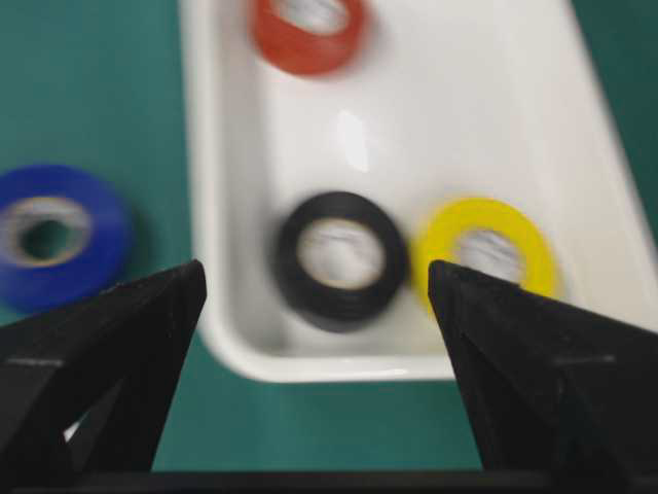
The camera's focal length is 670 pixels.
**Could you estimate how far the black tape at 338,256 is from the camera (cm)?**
Its depth is about 34.8 cm.

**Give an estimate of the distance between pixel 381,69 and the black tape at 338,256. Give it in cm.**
They're about 13.4 cm apart.

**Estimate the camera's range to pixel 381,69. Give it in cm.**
Its depth is about 41.1 cm.

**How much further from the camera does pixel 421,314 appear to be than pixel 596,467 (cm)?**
26.5 cm, approximately.

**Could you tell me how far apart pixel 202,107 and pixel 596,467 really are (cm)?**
I'd say 28.2 cm.

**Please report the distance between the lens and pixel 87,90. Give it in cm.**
I'd estimate 37.1 cm.

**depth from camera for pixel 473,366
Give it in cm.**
I'd estimate 13.0 cm.

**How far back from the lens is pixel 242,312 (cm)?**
Approximately 31.6 cm.

